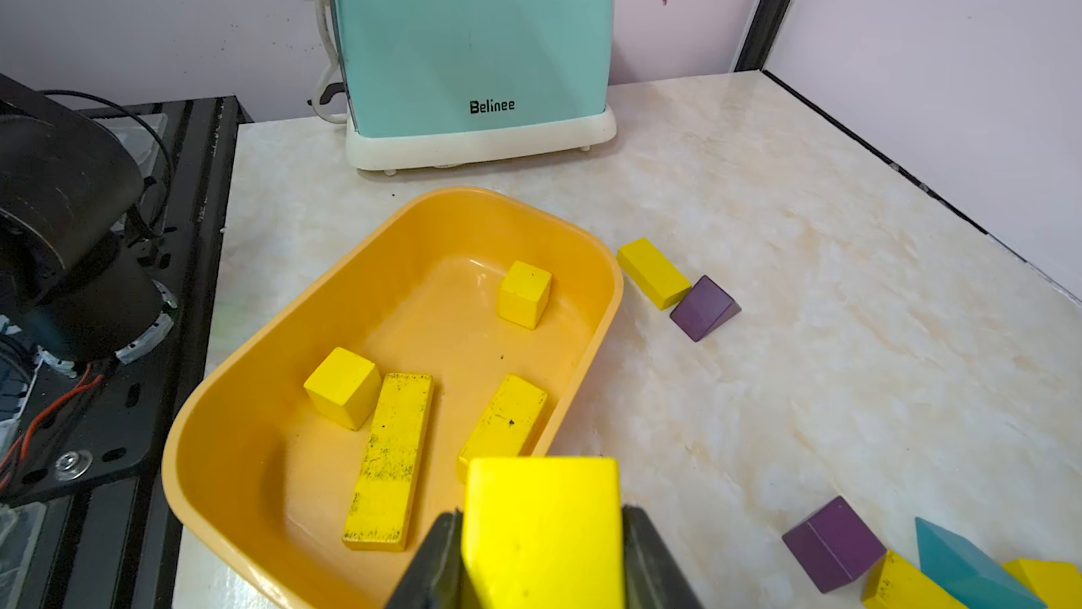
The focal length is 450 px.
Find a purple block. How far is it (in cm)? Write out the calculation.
Position in the image: (834, 543)
Opposite edges: (804, 568), (865, 524)
Size in the image = √((865 - 804)² + (568 - 524)²) = 75 px
Actual size ≈ 3.8 cm
Distance from the camera = focal length × actual size / size in the image = 450 × 3.8 / 75 = 22.8 cm
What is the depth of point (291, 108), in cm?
54.3
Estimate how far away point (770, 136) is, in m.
0.552
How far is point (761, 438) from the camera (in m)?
0.297
